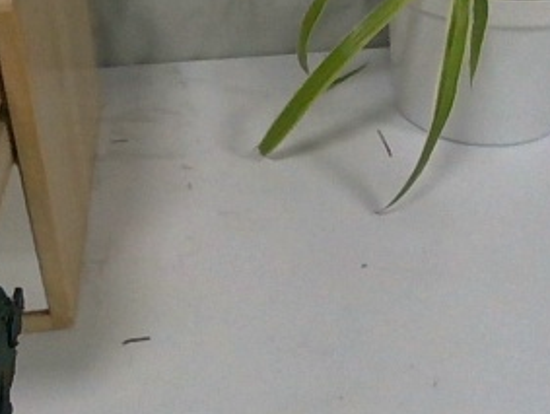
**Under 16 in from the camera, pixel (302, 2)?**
no

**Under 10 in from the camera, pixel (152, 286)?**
no

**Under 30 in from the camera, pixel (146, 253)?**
yes

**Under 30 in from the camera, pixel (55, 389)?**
yes

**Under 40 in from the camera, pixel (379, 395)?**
yes

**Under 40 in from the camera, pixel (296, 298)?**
yes

